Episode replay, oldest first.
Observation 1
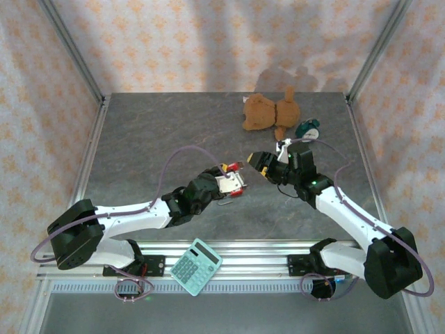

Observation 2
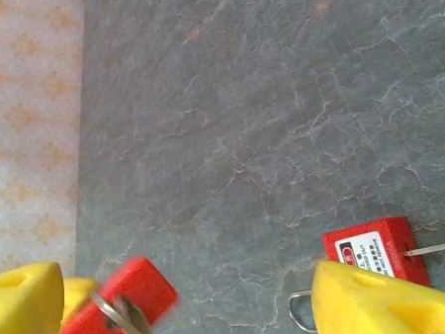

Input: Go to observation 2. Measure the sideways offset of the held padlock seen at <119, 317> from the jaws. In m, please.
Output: 0.022 m left.
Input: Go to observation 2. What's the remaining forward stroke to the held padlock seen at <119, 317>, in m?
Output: ~0.014 m.
